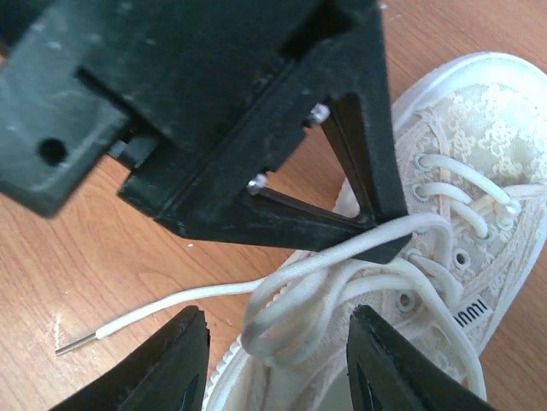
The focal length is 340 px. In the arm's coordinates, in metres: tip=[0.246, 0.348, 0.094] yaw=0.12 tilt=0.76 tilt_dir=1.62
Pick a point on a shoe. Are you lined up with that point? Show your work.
Shoe: pixel (470, 123)
Where the gripper would land, going straight down: (274, 322)
Offset right in the image ≈ 0.098 m
Offset up in the image ≈ 0.093 m
Image right, in the arm's axes = (cos(yaw), sin(yaw)) = (cos(0.12), sin(0.12)) = (0.993, 0.120)
Image up, in the arm's axes = (-sin(yaw), cos(yaw)) = (-0.120, 0.993)
Move = offset right × image right + offset up × image up = 0.098 × (0.993, 0.120) + 0.093 × (-0.120, 0.993) = (0.086, 0.104) m
Goal = tip + move = (0.246, 0.348) + (0.086, 0.104) = (0.332, 0.452) m
Distance to move = √(0.086² + 0.104²) = 0.135 m
Lined up (within 0.02 m)? 0.135 ≥ 0.02, so no
